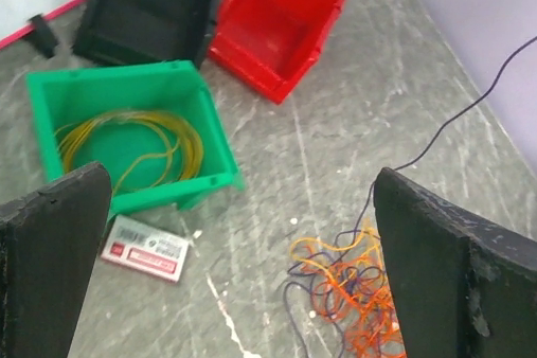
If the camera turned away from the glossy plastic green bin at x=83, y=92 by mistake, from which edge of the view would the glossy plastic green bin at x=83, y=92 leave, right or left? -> left
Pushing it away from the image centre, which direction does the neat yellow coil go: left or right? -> left
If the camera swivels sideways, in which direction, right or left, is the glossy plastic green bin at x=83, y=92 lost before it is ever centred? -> right
